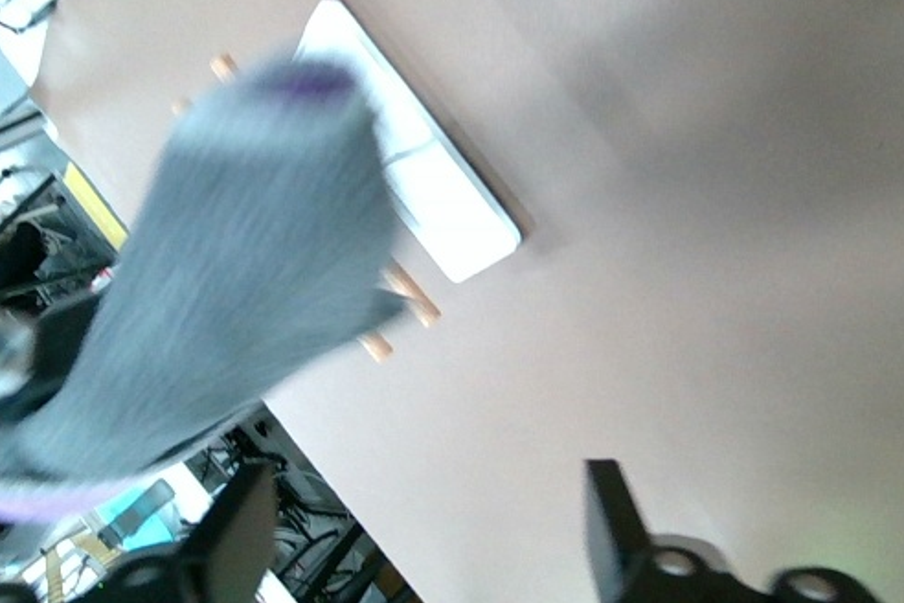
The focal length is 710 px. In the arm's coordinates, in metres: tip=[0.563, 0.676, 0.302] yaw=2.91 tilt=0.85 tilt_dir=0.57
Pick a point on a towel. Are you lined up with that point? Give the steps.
Towel: at (217, 280)
Spot straight below the gripper: (828, 37)
Offset right in the image ~ -0.069 m
Offset up in the image ~ 0.025 m, after correcting for the viewing angle (in raw pixels, the point is below the landing spot)
Image right, in the arm's axes = (cos(yaw), sin(yaw)) = (cos(2.91), sin(2.91)) = (-0.973, 0.230)
Image up, in the arm's axes = (-sin(yaw), cos(yaw)) = (-0.230, -0.973)
Move = offset right * image right + offset up * image up = -0.069 * (-0.973, 0.230) + 0.025 * (-0.230, -0.973) = (0.061, -0.040) m
Goal = tip + move = (0.563, 0.676) + (0.061, -0.040) = (0.624, 0.636) m
Distance to move = sqrt(0.061**2 + (-0.040)**2) = 0.073 m
Lined up (within 0.02 m)? 0.073 >= 0.02, so no
